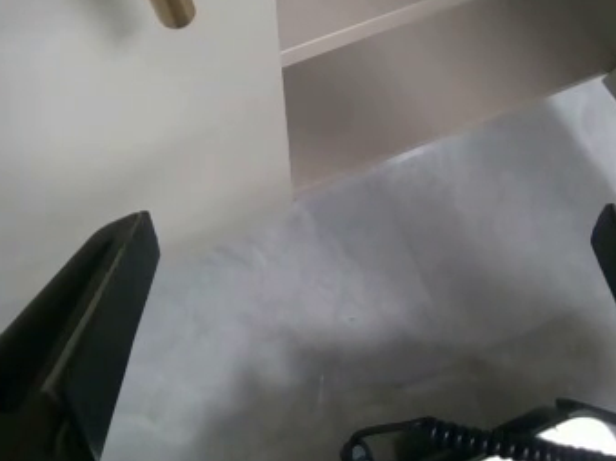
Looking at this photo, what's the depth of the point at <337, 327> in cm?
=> 70.6 cm
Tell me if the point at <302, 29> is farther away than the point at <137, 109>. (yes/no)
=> yes
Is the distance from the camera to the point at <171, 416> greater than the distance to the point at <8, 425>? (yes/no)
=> yes
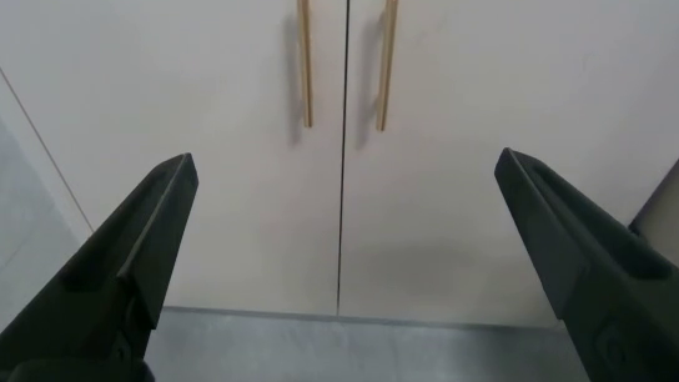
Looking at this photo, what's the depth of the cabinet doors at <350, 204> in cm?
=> 55.3 cm
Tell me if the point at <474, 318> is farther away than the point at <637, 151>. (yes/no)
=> yes
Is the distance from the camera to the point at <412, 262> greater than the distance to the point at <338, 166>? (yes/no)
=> yes
